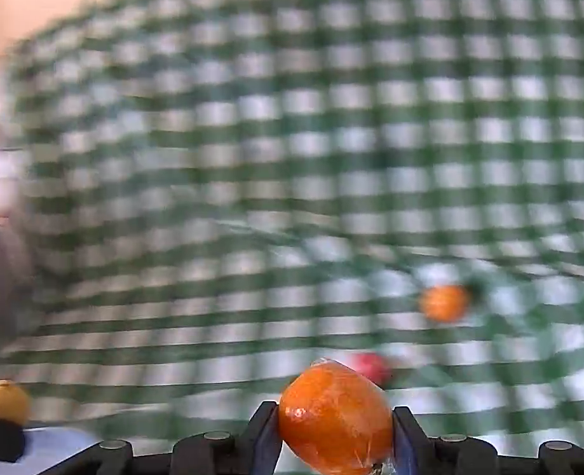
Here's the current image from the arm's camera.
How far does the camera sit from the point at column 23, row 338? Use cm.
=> about 52.7 cm
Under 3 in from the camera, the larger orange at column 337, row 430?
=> nope
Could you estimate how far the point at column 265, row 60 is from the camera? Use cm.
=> about 58.1 cm
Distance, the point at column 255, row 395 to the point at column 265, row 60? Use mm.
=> about 408 mm
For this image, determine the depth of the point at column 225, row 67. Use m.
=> about 0.591 m
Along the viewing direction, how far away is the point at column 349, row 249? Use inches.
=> about 20.4 in
